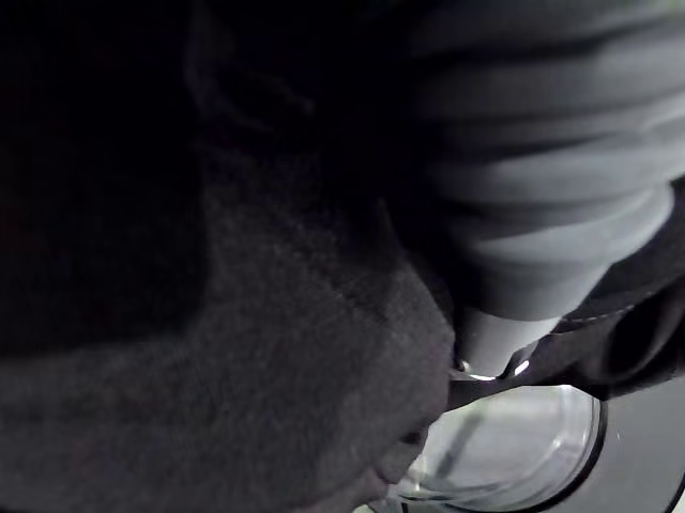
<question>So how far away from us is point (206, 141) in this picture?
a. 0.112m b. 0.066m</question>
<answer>b. 0.066m</answer>
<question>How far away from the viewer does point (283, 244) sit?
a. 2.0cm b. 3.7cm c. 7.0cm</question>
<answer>c. 7.0cm</answer>
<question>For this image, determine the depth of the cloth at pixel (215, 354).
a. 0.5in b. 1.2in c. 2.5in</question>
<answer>c. 2.5in</answer>
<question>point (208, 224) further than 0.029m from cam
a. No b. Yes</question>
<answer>b. Yes</answer>
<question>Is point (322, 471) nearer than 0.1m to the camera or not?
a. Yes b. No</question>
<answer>a. Yes</answer>
